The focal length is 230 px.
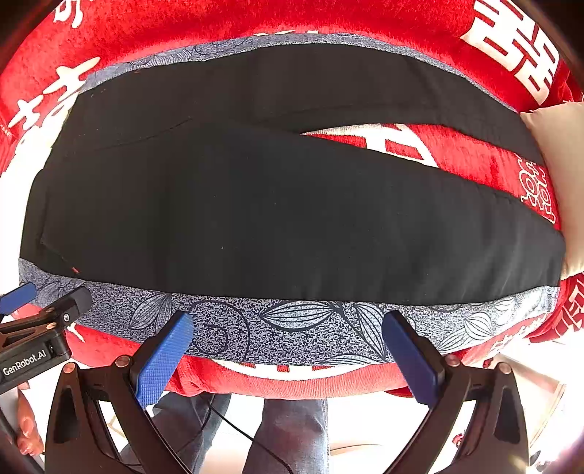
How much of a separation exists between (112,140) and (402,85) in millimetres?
338

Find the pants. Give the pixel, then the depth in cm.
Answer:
(292, 219), 16.6 cm

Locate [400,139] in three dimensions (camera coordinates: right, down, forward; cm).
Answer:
(11.1, -10.8, 18.3)

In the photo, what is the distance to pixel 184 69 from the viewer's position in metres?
0.196

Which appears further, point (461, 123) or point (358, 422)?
point (358, 422)

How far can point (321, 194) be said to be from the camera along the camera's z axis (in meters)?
0.167

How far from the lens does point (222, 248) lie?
169mm

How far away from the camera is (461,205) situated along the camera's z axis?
16.8 centimetres

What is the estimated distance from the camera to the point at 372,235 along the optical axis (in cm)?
16.5

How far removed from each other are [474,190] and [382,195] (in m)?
0.123

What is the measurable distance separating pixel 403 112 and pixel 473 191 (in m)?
0.111

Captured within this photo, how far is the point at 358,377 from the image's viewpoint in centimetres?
17.6

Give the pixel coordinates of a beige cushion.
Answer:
(558,153)

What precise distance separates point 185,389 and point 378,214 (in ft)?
0.820

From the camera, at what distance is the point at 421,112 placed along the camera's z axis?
0.592ft

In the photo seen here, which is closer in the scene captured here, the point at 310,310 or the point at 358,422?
the point at 310,310

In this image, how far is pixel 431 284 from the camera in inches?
6.44

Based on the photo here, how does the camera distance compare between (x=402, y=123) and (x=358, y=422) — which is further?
(x=358, y=422)

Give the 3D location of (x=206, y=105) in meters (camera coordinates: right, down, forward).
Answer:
(-0.085, -0.150, 0.189)
